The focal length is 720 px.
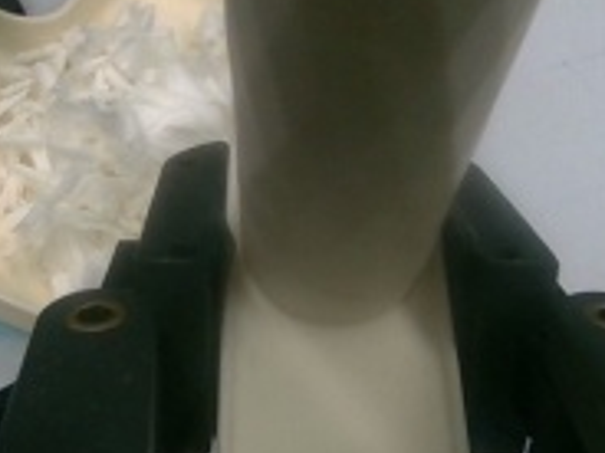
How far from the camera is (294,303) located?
0.085 m

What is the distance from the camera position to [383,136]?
6.5 centimetres

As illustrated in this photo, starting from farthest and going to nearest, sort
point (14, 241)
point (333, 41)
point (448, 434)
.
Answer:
1. point (14, 241)
2. point (448, 434)
3. point (333, 41)

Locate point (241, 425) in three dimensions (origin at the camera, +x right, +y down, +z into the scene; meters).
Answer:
(-0.007, 0.022, 0.079)

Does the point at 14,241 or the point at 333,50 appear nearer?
the point at 333,50

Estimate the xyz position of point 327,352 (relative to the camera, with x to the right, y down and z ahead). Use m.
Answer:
(0.003, 0.015, 0.084)

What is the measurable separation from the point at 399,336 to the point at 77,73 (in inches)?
8.04

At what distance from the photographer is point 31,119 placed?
24.1 cm

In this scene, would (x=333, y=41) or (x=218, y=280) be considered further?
(x=218, y=280)

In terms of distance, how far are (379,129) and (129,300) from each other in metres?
0.032

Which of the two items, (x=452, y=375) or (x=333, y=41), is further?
(x=452, y=375)

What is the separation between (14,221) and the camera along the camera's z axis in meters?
0.218

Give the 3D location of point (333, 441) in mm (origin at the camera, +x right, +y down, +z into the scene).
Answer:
(3, 23, 78)

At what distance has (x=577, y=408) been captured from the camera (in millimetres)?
69

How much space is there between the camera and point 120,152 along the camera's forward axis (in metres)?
0.242

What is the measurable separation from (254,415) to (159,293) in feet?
0.056

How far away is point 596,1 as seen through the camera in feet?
1.179

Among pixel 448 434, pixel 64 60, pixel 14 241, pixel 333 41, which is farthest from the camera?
pixel 64 60

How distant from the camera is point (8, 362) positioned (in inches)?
7.58

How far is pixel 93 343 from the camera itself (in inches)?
2.67

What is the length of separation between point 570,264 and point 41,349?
22.1 cm

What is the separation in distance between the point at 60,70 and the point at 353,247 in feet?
0.685

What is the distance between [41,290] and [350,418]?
15.1 centimetres
